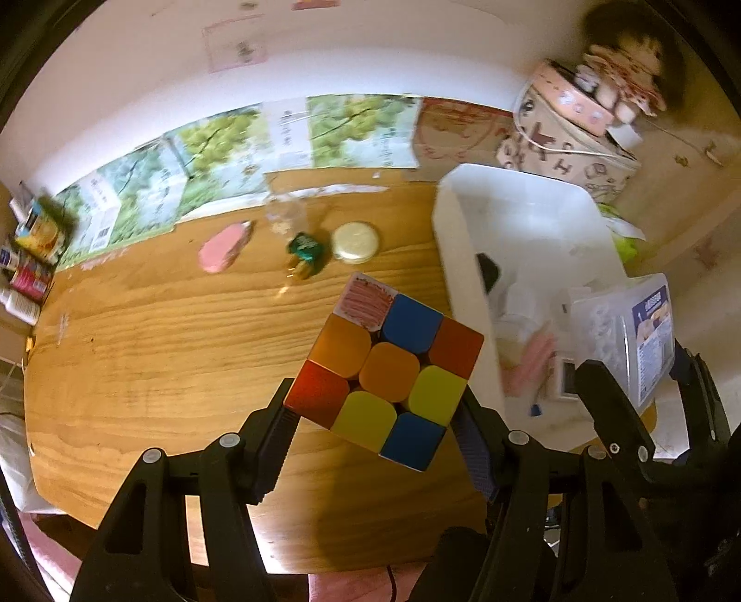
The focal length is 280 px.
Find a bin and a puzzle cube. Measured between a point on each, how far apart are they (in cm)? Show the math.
Bin: at (523, 217), depth ~ 36.5 cm
Puzzle cube: at (389, 371), depth ~ 9.2 cm
Offset in the image plane ~ 27.2 cm
Depth offset = 36.5 - 9.2 = 27.3 cm
Distance = sqrt(offset in the image plane**2 + depth offset**2) = sqrt(27.2**2 + 27.3**2) = 38.5 cm
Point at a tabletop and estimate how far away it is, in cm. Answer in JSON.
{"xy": [162, 333], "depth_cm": 27.6}
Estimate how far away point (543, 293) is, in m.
0.331
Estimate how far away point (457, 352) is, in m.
0.095
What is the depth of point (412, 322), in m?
0.097
